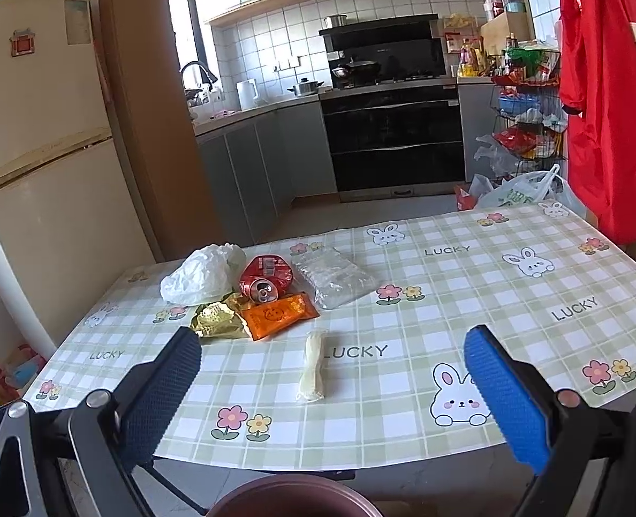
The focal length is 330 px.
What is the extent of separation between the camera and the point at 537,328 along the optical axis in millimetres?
379

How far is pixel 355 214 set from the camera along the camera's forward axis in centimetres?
213.2

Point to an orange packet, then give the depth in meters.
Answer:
(280, 315), 0.527 meters

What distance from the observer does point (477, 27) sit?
1.772 meters

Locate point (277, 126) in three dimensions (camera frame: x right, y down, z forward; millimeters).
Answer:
(-282, -890, 2105)

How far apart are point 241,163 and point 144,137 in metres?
0.801

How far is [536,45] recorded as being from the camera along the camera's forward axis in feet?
3.314

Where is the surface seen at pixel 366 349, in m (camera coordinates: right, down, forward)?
(0.066, 0.125, 0.438)

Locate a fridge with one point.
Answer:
(37,152)

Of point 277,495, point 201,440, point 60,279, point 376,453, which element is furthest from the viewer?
point 60,279

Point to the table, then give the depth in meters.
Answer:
(599, 282), 0.404 meters

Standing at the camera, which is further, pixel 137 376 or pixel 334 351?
pixel 334 351

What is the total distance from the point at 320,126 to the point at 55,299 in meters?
1.896

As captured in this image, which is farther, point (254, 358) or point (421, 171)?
point (421, 171)

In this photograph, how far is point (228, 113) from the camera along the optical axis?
7.646 ft

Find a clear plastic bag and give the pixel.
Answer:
(336, 282)

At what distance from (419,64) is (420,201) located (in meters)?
1.064

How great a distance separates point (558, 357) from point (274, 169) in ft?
6.441

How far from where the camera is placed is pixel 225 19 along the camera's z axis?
6.912ft

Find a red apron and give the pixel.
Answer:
(611,82)

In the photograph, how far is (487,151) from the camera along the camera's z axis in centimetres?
150.2

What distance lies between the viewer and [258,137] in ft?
6.065

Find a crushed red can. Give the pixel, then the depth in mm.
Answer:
[265, 282], 559 mm
